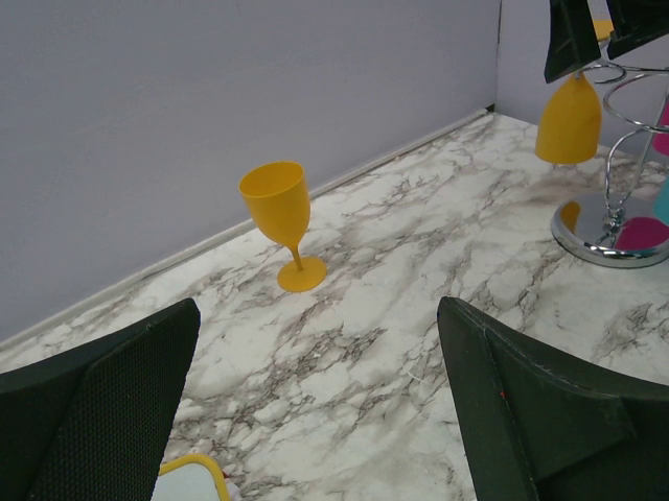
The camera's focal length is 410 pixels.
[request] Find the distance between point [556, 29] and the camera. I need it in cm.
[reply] 37.5
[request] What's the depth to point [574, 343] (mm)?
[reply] 449
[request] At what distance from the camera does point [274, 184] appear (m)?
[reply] 0.536
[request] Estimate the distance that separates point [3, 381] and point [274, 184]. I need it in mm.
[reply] 476
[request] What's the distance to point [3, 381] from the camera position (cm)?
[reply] 7.6
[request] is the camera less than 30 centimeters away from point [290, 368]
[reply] no
